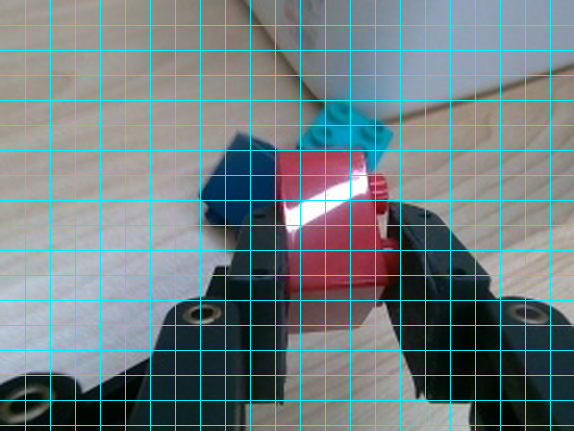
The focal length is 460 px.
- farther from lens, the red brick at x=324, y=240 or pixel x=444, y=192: pixel x=444, y=192
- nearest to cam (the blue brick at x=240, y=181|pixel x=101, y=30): blue brick at x=240, y=181
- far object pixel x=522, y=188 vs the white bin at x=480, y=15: pixel x=522, y=188
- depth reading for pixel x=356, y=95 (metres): 0.193
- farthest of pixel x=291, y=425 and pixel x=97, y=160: pixel x=97, y=160
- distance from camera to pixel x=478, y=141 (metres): 0.226
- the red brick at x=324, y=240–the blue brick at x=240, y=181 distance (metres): 0.074
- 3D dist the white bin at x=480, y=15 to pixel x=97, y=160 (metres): 0.160
